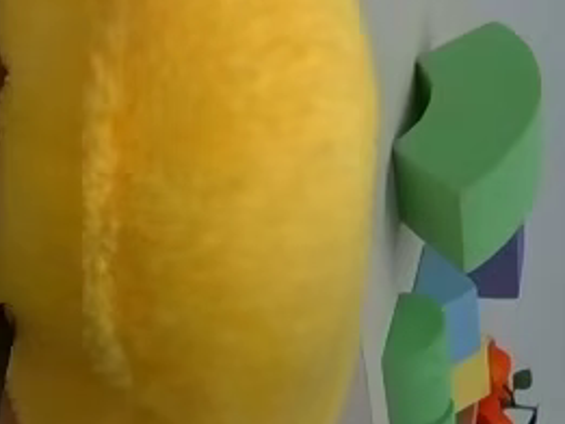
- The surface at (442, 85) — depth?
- Approximately 39.4 cm.
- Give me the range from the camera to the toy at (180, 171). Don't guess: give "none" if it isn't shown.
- Approximately 8.7 cm.
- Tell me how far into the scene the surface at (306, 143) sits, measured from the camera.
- Approximately 9.4 cm.
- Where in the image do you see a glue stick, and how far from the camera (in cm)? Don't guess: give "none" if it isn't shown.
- none
